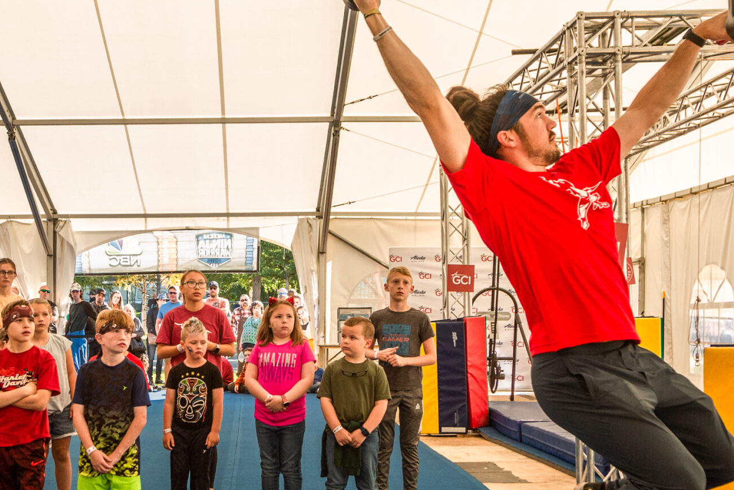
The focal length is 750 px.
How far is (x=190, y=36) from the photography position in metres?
10.4

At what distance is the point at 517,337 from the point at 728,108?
4.24 metres

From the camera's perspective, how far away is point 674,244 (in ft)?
41.5

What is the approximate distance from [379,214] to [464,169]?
11.8m

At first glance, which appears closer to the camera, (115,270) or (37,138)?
(37,138)

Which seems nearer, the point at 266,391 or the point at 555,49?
the point at 266,391

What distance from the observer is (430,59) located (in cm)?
1114

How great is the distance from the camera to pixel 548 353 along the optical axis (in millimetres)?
2191

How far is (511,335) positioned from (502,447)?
4821 mm

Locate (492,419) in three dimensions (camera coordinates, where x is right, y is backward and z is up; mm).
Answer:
(1422, -8966, -2043)

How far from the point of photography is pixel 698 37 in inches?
92.7

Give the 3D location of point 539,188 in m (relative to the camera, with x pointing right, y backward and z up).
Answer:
(0.46, -2.17, 0.15)

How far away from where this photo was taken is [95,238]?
44.8ft

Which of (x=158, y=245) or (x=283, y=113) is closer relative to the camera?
(x=283, y=113)

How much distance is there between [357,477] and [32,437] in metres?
1.84

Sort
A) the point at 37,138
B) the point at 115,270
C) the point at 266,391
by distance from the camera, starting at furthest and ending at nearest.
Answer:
1. the point at 115,270
2. the point at 37,138
3. the point at 266,391

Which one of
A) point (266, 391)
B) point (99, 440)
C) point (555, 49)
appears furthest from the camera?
point (555, 49)

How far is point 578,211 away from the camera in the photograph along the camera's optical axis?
7.15 feet

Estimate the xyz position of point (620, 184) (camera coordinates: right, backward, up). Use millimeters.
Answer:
(2616, -8542, 612)

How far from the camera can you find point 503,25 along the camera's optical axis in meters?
10.7

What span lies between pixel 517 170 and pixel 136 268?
13.3m

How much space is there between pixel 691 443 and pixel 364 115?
10148 mm

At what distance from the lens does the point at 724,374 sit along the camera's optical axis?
125 inches
